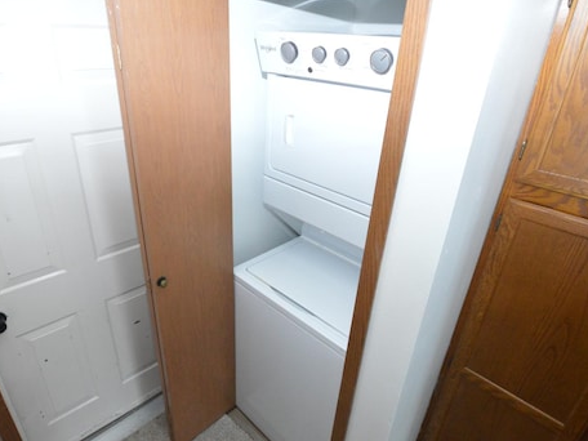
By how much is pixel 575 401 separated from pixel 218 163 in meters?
1.33

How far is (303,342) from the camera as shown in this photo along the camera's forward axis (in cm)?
127

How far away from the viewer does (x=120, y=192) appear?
136cm

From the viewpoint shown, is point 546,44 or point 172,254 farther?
point 172,254

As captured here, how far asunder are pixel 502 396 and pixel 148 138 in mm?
1407

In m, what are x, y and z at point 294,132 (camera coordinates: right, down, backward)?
(0.00, -0.32, -1.30)

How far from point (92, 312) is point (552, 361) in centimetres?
165

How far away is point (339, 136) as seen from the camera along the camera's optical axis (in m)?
1.17

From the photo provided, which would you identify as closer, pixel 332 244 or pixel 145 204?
pixel 145 204

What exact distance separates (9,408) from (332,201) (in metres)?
1.35

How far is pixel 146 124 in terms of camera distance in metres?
0.98

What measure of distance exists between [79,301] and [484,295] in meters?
1.50

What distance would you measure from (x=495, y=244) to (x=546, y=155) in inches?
11.4

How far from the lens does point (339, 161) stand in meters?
1.19

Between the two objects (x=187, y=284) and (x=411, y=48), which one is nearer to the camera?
(x=411, y=48)

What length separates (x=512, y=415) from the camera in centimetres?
125

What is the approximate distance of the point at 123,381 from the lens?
167 cm

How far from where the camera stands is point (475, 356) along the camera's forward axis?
1.28 meters

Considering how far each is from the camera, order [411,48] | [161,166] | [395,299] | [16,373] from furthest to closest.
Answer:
[16,373], [161,166], [395,299], [411,48]

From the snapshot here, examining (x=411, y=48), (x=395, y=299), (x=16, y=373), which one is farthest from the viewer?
(x=16, y=373)

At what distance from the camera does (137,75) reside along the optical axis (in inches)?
36.3

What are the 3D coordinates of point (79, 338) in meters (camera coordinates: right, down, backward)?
(-0.91, 0.50, -1.42)

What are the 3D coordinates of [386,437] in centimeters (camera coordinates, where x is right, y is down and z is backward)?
(26, 62, -104)
